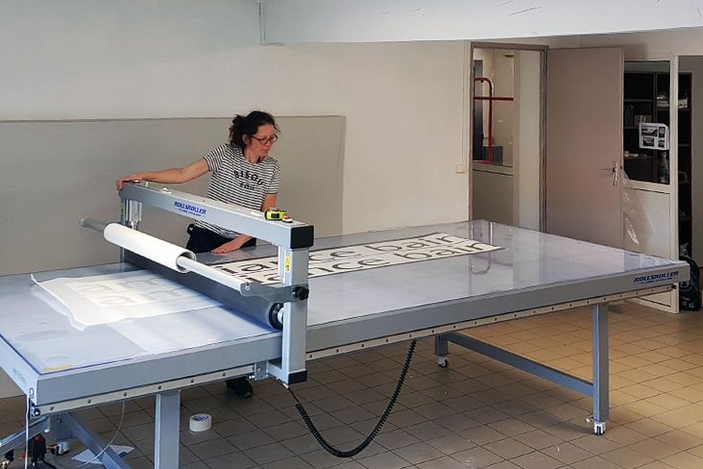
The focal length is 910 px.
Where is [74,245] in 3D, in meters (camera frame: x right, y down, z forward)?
(-1.52, 0.06, 4.98)

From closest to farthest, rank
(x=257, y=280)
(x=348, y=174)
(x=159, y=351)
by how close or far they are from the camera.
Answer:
(x=159, y=351) < (x=257, y=280) < (x=348, y=174)

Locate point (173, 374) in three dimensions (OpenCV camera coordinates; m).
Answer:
(-0.54, 0.42, 2.74)

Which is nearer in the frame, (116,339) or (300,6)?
(116,339)

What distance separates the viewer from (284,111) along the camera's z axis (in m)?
5.71

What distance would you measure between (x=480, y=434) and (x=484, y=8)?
6.45ft

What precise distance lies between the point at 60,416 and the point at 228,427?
864 millimetres

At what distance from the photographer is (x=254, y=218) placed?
307 cm

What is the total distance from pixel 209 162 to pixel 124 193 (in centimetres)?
57

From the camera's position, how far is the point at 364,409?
15.4 ft

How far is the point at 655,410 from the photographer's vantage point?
4645mm

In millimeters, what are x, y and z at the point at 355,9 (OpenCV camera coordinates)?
(22, -1124, 4543)

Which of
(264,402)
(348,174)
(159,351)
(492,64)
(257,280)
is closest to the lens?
(159,351)

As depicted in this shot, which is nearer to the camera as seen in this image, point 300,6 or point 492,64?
point 300,6

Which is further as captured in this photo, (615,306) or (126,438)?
(615,306)

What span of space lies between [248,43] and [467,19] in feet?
6.36

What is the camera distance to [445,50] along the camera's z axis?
21.2 feet

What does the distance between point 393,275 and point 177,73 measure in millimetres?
2092

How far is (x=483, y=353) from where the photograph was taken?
4871 millimetres

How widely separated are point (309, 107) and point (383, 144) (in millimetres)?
671

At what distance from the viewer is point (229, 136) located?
17.4 feet

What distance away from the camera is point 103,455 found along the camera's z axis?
132 inches

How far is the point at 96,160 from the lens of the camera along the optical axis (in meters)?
4.98
